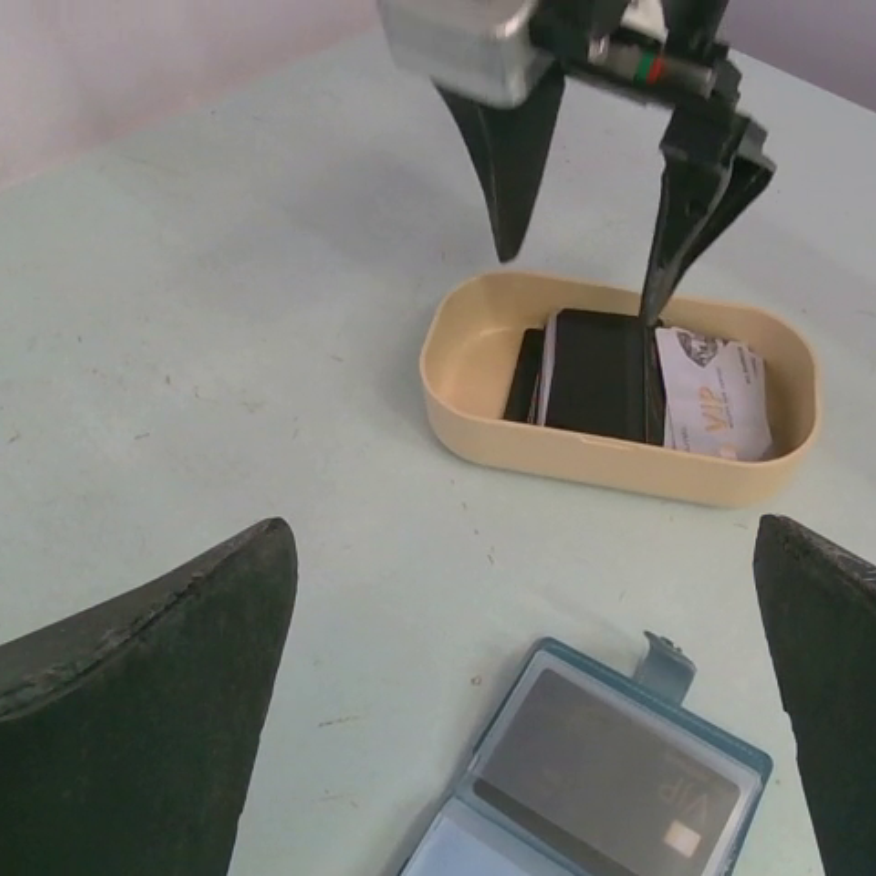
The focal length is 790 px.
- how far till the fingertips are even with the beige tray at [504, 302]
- 24.6 cm
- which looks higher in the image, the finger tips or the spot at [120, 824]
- the finger tips
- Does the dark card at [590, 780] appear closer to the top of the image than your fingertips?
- no
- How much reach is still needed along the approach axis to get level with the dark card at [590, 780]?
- 0.6 cm
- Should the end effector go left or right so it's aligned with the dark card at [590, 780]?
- right
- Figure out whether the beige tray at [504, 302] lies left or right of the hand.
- left
